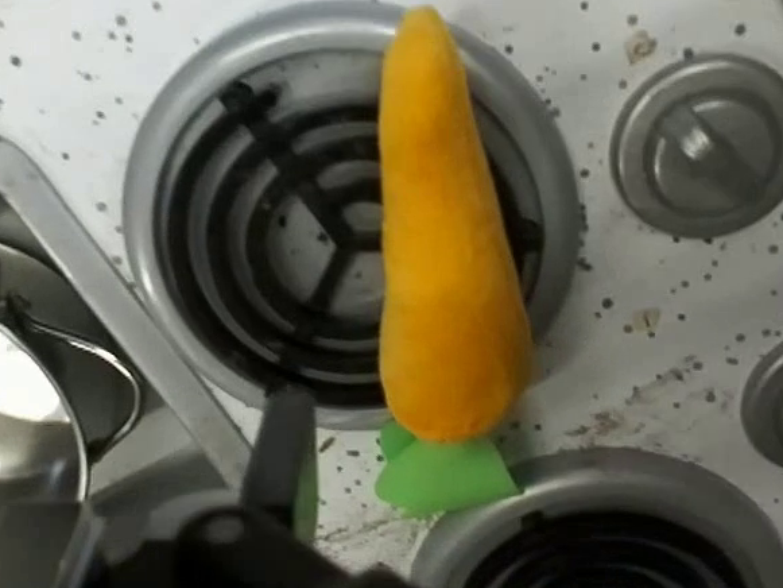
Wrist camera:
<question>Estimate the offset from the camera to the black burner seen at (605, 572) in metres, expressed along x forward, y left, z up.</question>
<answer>0.345, -0.067, -0.091</answer>
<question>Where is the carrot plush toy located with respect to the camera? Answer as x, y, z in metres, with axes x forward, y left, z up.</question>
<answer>0.259, -0.010, -0.004</answer>
